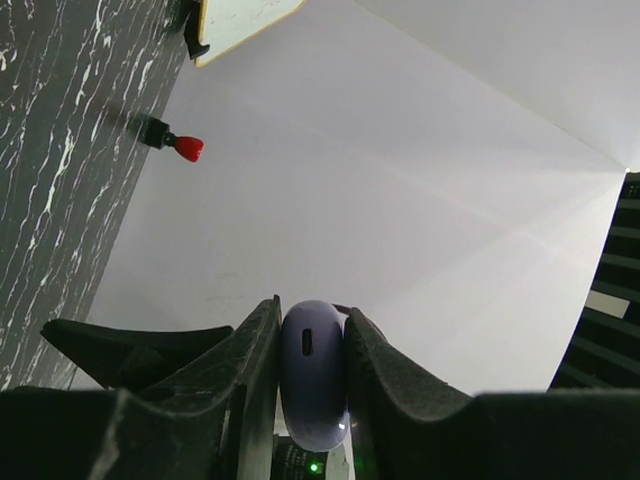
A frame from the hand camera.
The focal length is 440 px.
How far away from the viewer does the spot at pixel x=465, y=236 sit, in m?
approx. 0.893 m

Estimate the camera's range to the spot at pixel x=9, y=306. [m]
approx. 0.314 m

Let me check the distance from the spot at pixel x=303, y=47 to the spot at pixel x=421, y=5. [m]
approx. 0.209 m

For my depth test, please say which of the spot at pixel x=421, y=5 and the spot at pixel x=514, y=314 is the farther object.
the spot at pixel x=514, y=314

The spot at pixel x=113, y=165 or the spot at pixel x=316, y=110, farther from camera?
the spot at pixel x=316, y=110

